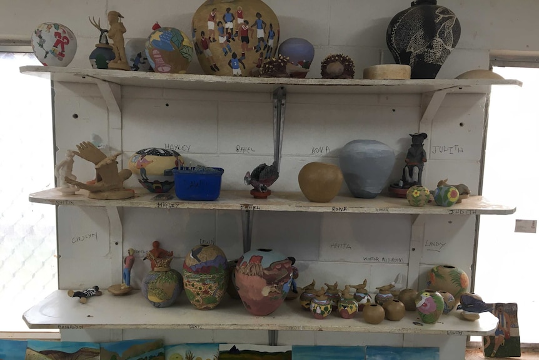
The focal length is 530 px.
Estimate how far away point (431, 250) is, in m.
2.275
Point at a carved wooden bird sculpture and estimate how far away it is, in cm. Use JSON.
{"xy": [262, 176], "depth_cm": 201.4}
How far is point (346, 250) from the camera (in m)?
2.275
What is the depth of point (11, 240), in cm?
235.7
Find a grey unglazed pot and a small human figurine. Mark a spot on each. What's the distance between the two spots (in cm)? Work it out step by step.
Grey unglazed pot: at (366, 166), depth: about 205.0 cm
Small human figurine: at (117, 41), depth: about 194.6 cm
Difference across the image: about 103.0 cm
Depth difference = 205.0 - 194.6 = 10.4 cm
Distance = sqrt(difference across the image^2 + depth difference^2) = sqrt(103.0^2 + 10.4^2) = 103.5 cm
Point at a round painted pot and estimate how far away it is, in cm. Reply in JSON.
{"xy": [263, 280], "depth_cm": 193.6}
